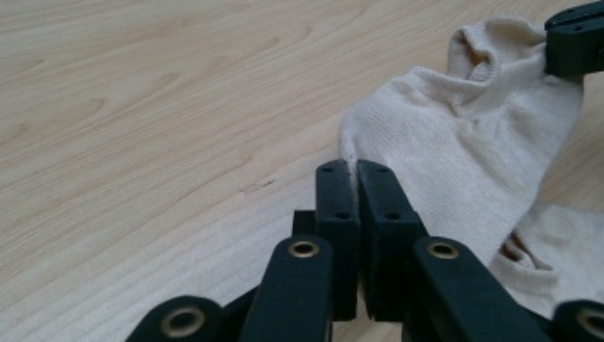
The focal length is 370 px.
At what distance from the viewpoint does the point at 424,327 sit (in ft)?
0.221

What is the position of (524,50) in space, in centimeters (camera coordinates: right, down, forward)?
(10.7, -5.8, 17.2)

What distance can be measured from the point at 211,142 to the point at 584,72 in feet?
0.629

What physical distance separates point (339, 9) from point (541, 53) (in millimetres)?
201

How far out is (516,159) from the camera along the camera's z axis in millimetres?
159

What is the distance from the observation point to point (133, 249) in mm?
171

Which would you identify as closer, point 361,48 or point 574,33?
point 574,33

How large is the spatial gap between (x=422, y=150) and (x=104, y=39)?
0.249 m

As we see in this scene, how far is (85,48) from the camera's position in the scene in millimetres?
269

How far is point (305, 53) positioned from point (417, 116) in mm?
146

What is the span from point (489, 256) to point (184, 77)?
214mm

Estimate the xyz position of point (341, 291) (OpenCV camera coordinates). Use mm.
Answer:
(8, 25, 77)

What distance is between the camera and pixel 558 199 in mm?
202

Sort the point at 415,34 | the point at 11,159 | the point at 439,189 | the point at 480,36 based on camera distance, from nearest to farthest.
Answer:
the point at 439,189 → the point at 480,36 → the point at 11,159 → the point at 415,34

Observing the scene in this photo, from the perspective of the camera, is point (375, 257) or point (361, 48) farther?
point (361, 48)

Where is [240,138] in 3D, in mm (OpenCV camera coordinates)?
(-36, -19, 219)

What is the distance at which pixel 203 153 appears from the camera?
0.210 meters

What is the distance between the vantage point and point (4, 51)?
0.854 feet

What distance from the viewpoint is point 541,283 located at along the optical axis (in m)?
0.158

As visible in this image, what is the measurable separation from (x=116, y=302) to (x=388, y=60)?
23.7cm

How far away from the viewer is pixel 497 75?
6.45 inches

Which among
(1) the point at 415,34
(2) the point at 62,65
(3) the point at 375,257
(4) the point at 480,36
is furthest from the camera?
(1) the point at 415,34

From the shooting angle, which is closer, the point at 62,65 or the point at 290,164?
the point at 290,164
